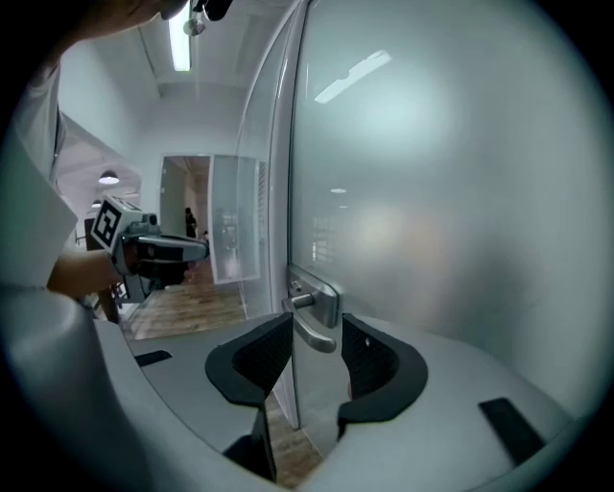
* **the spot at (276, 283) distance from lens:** 32.7 cm
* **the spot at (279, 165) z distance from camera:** 29.1 cm
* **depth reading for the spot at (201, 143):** 170.1 cm
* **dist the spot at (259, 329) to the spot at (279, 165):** 31.0 cm
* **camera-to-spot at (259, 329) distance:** 7.7 cm
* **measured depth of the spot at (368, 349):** 6.6 cm
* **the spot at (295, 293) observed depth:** 29.7 cm
